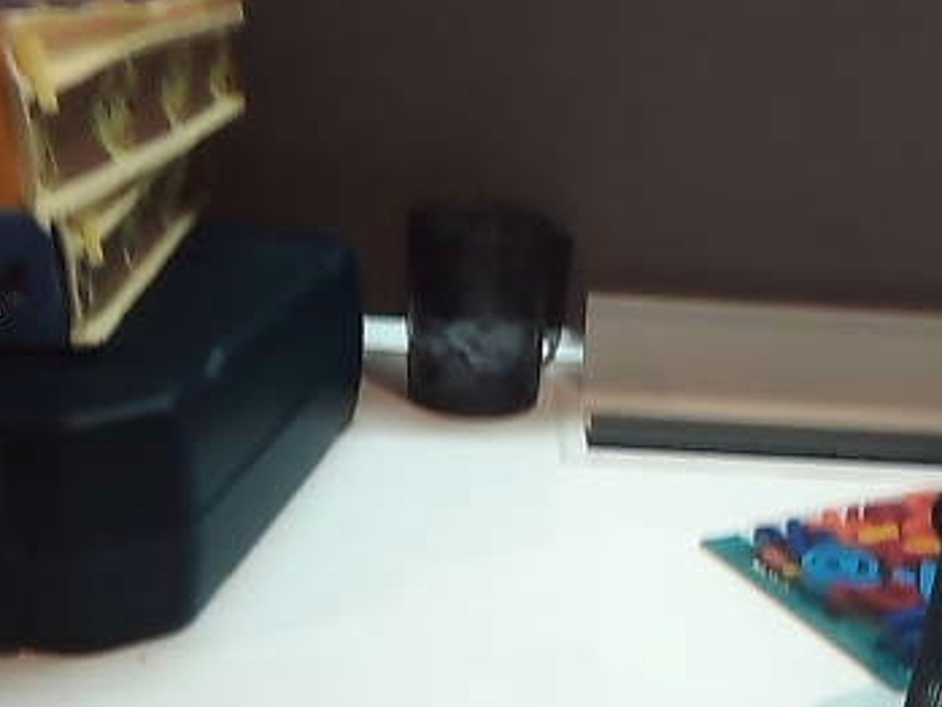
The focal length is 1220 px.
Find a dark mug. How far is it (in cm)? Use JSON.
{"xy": [487, 265], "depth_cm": 62.7}
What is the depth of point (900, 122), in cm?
67.7
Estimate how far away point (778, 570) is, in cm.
51.6
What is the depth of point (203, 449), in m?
0.431
